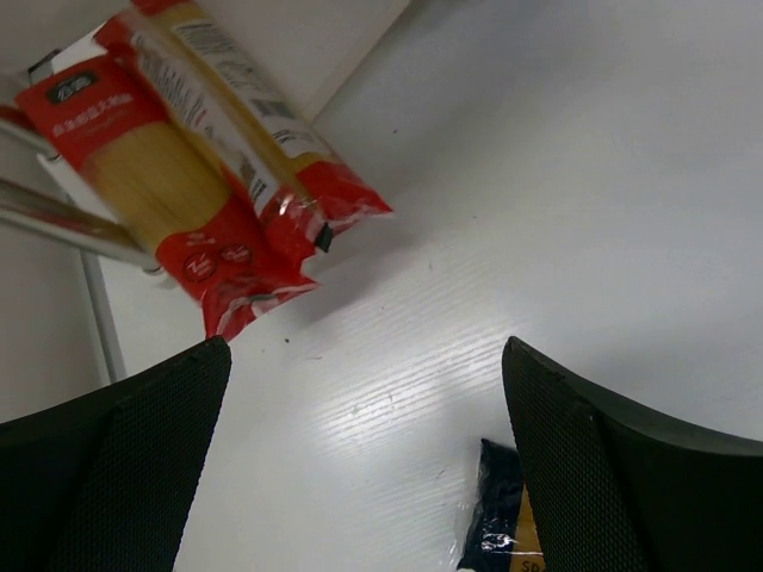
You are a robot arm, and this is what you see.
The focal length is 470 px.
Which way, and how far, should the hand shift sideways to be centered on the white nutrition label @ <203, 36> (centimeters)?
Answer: About 12.5 centimetres to the left, I think.
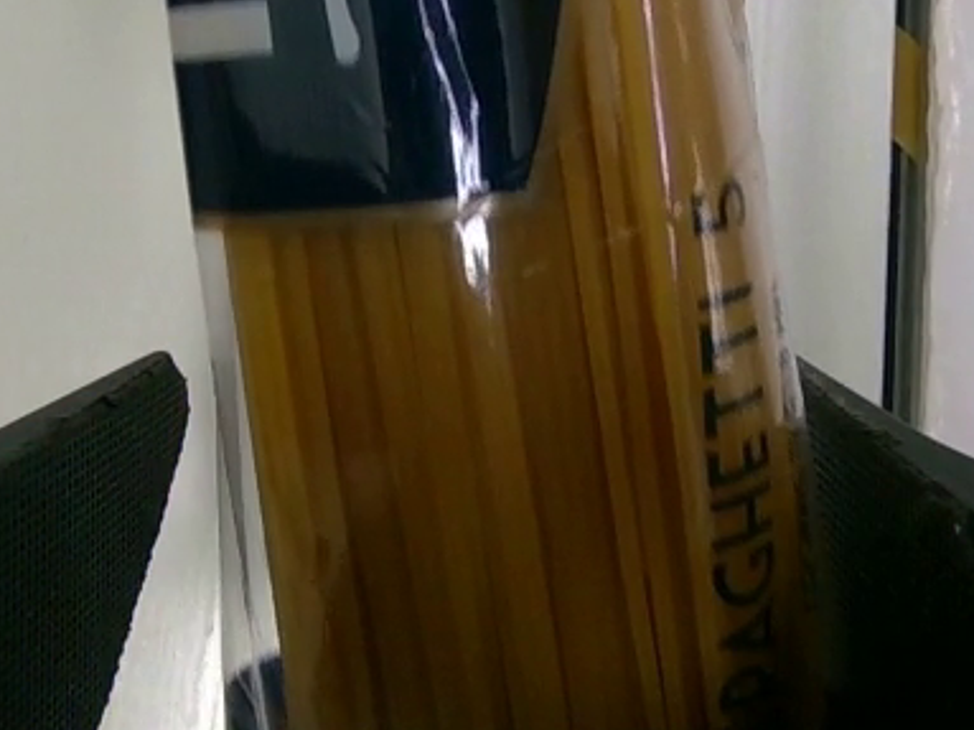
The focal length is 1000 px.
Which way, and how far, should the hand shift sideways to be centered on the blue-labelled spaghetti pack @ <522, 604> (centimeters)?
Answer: About 0.8 centimetres to the right, I think.
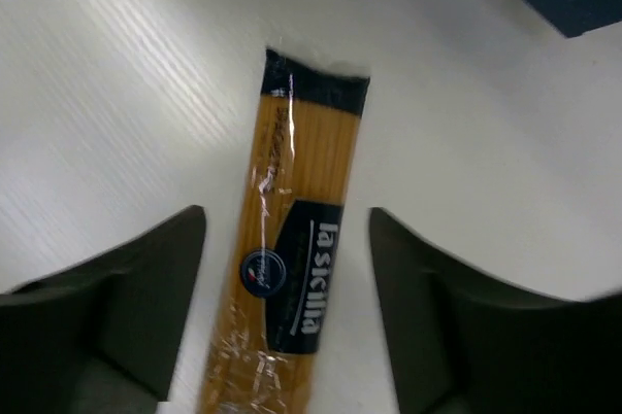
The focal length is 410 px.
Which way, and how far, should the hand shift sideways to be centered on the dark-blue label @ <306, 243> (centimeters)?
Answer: About 0.9 centimetres to the right, I think.
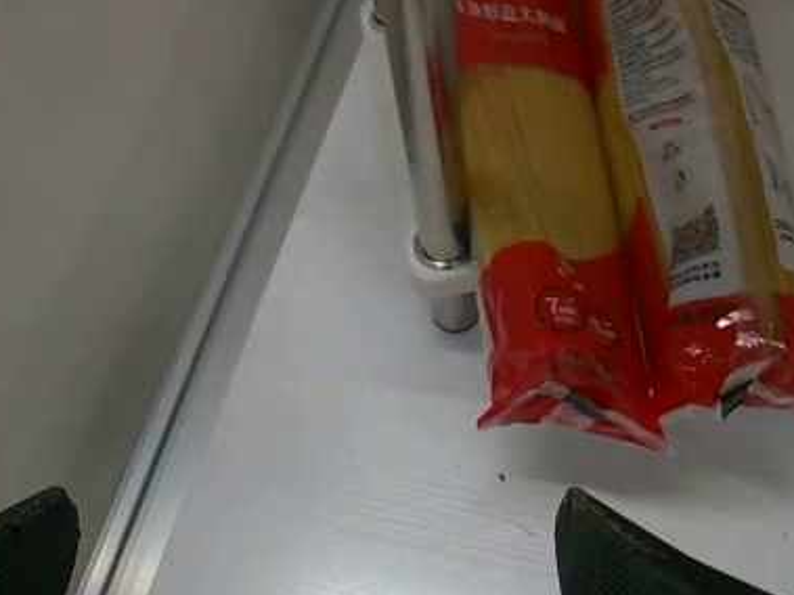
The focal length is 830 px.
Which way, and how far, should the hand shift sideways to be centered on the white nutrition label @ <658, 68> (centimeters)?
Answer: About 14.5 centimetres to the right, I think.
